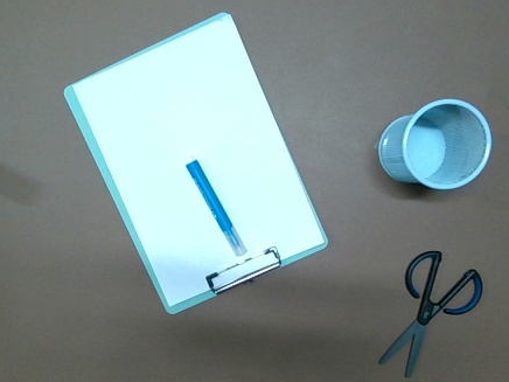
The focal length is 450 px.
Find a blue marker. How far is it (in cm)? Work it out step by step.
Location: (193, 167)
Edges: (191, 162), (241, 254)
Apparent size = √((241 - 191)² + (254 - 162)²) = 105 px
Actual size ≈ 12.7 cm
Depth = focal length × actual size / apparent size = 450 × 12.7 / 105 = 54.4 cm
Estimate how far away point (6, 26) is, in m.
0.543
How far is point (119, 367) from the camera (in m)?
0.584
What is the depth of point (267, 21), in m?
0.535
